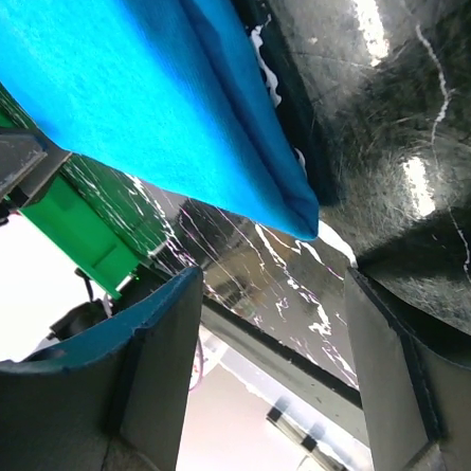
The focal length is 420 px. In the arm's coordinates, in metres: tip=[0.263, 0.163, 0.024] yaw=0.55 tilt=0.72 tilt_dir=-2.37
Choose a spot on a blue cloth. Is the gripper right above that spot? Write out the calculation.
Blue cloth: at (128, 58)
Spot straight below the gripper: (305, 239)
Offset right in the image ≈ -0.052 m
Offset up in the image ≈ 0.065 m
Image right, in the arm's axes = (cos(yaw), sin(yaw)) = (cos(0.55), sin(0.55)) = (0.853, 0.523)
Image up, in the arm's axes = (-sin(yaw), cos(yaw)) = (-0.523, 0.853)
Move = offset right × image right + offset up × image up = -0.052 × (0.853, 0.523) + 0.065 × (-0.523, 0.853) = (-0.078, 0.028) m
Goal = tip + move = (0.263, 0.163) + (-0.078, 0.028) = (0.185, 0.191) m
Length of the move = √((-0.078)² + 0.028²) = 0.083 m
Lined up (within 0.02 m)? 0.083 ≥ 0.02, so no
